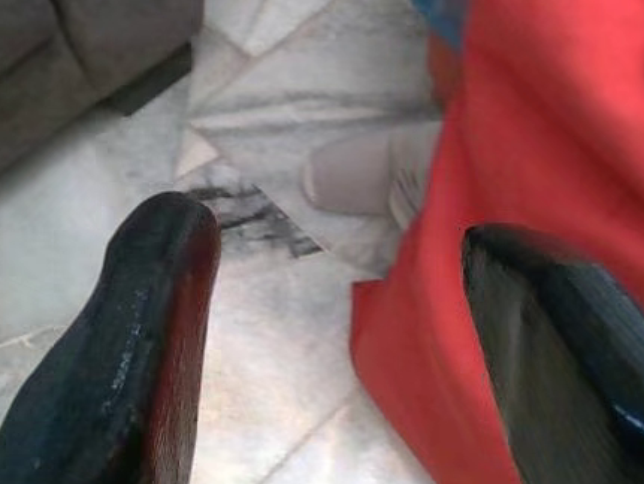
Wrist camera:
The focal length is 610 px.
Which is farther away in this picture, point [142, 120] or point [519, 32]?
point [142, 120]
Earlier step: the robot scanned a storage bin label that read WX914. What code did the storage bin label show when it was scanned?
It read WX914
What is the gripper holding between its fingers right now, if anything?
Nothing, it's empty
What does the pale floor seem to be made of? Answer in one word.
Marble
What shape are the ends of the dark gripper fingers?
The ends of the gripper fingers are rounded.
